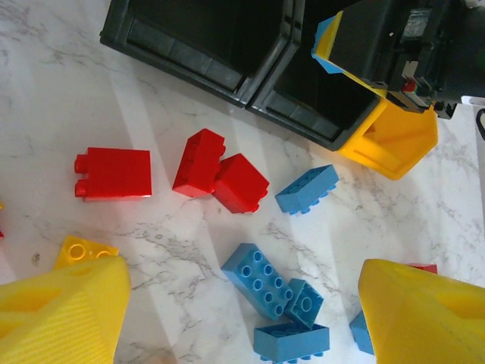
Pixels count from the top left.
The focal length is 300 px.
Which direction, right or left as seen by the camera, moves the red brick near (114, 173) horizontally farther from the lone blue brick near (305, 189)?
Left

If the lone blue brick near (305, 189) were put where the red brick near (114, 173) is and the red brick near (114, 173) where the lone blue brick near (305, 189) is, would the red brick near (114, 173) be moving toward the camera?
No

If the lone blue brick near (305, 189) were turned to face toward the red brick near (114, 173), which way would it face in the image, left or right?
Left

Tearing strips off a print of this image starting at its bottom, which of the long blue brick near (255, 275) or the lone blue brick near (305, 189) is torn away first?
The long blue brick

